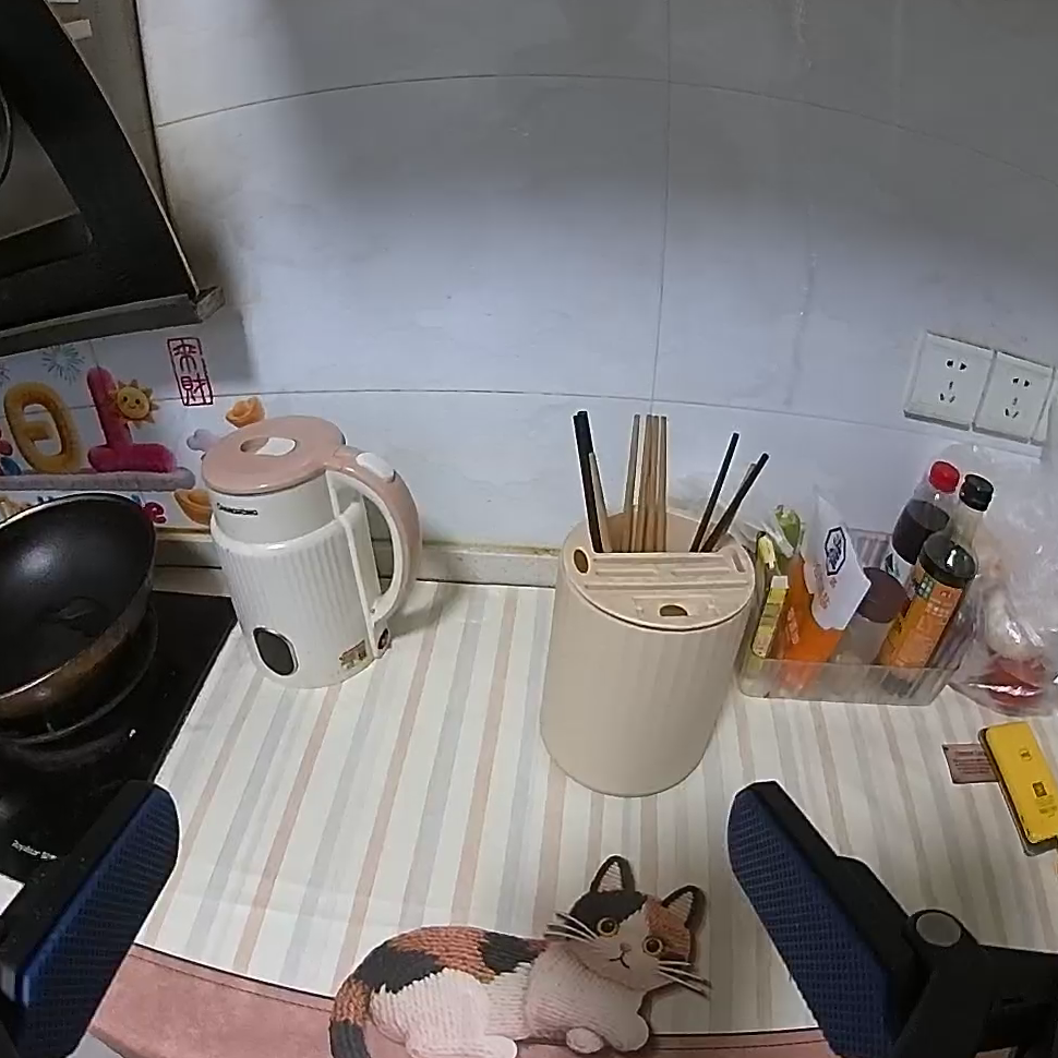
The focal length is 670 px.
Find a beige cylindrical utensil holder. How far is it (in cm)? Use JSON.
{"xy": [647, 629], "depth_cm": 41.5}
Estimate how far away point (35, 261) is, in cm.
46.0
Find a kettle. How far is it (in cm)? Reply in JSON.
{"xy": [289, 487], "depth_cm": 51.6}
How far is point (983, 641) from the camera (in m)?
0.521
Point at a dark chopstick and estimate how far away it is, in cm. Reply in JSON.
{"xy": [695, 545], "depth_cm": 46.9}
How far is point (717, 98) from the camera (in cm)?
38.3
